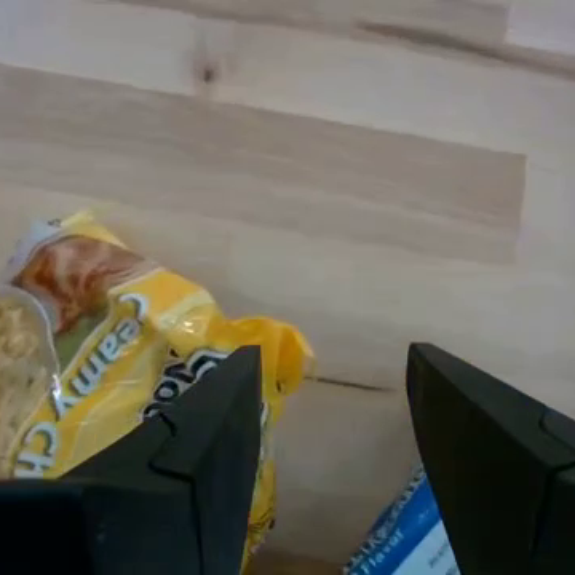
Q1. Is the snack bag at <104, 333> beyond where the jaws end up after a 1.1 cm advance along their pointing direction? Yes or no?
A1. yes

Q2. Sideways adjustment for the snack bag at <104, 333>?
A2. From here, 6.1 cm to the left.

